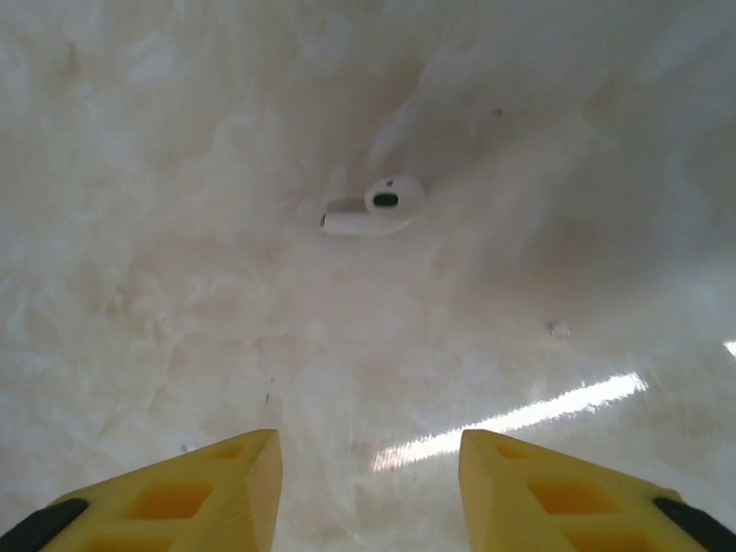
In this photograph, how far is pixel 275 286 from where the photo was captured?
15.1 centimetres

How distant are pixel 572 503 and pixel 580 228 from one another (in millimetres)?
68

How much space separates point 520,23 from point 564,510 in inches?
4.07

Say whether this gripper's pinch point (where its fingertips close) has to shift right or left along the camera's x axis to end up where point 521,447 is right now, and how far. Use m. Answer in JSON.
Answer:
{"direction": "right", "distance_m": 0.027}

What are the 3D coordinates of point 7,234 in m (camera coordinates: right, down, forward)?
(-0.154, -0.020, 0.191)

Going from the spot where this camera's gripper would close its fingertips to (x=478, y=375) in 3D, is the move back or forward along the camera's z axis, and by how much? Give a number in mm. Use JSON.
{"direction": "forward", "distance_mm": 42}

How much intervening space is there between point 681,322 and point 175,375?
17.2 centimetres

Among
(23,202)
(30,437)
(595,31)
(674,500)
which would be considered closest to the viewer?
(674,500)

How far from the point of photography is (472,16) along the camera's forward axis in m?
0.11

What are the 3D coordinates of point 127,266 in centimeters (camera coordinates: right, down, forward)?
(-9.2, -0.6, 17.2)

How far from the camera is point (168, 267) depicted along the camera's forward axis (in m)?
0.17

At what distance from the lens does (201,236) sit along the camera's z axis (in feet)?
0.51

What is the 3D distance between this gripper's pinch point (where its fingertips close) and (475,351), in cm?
5.3

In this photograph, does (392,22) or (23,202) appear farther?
(23,202)

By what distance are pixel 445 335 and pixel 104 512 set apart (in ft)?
0.32

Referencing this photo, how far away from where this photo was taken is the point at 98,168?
0.536ft

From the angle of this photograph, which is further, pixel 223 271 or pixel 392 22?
pixel 223 271

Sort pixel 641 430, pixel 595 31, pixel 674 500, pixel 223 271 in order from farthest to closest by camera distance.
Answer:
pixel 223 271 > pixel 641 430 > pixel 595 31 > pixel 674 500

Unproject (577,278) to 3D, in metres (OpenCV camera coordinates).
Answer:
(0.055, -0.001, 0.118)

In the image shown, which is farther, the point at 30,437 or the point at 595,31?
the point at 30,437

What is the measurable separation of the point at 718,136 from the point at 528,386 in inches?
3.04

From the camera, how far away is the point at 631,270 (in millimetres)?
113

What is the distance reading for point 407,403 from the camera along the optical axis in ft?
0.48

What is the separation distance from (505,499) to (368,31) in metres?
0.11

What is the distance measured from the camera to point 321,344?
0.498 ft

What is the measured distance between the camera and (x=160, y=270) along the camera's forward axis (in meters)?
0.17

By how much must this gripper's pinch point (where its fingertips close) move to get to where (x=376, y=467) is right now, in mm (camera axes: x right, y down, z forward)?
(2, 30, 66)
